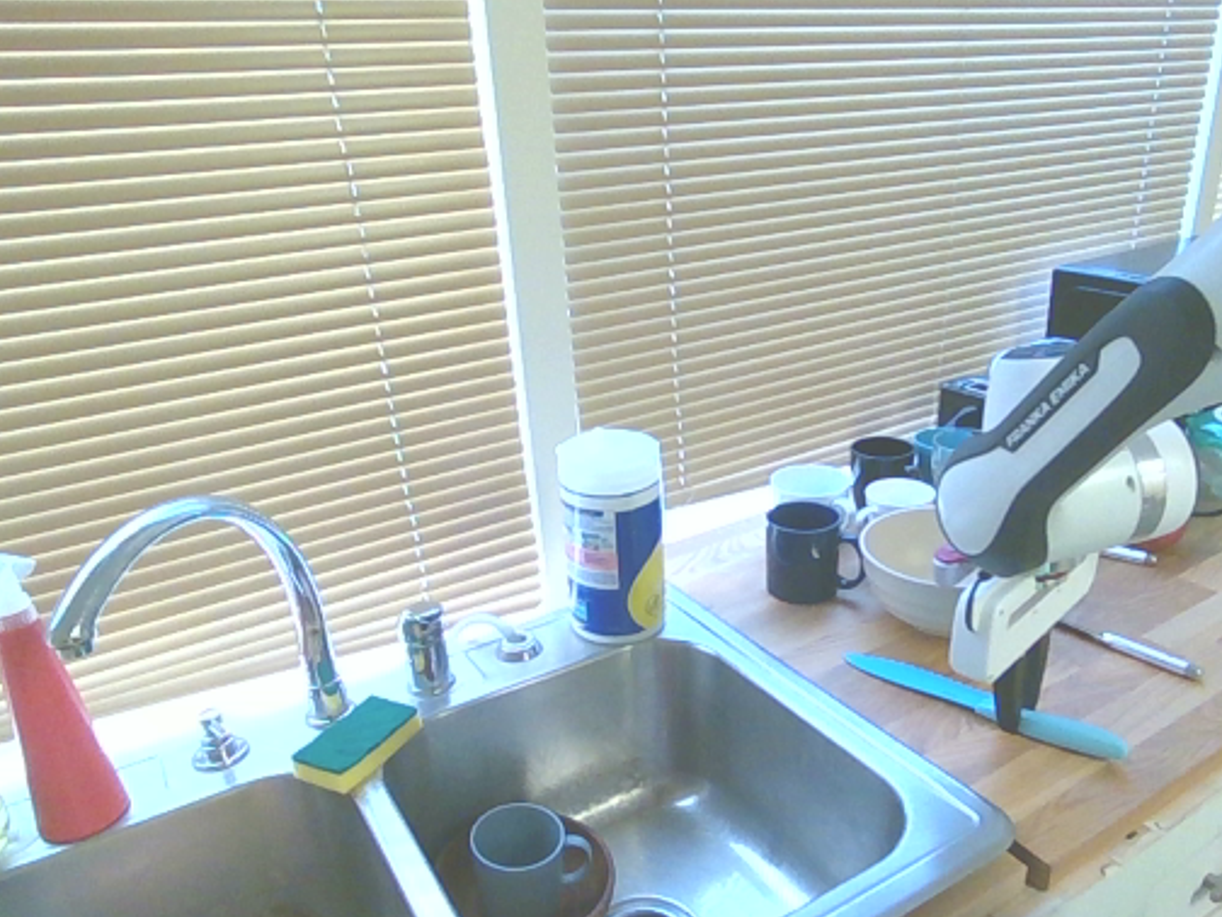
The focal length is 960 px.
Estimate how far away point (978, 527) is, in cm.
64.1
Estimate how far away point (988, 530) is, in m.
0.64
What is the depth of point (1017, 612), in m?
0.78
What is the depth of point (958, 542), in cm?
66.3
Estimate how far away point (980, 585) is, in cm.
74.7
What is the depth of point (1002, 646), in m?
0.77
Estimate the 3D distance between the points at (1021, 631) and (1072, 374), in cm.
30.1
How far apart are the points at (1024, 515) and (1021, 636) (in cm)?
21.8
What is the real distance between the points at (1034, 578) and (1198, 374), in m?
0.32
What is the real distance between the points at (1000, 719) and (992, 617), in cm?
16.1
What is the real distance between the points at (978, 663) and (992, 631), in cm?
2.9
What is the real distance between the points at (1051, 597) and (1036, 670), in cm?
8.0
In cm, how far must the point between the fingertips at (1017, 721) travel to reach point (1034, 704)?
2.2
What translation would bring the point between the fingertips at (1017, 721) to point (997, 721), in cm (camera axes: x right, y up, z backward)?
-2.2, 0.3, 1.3
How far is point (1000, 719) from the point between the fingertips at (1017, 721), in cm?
2.8
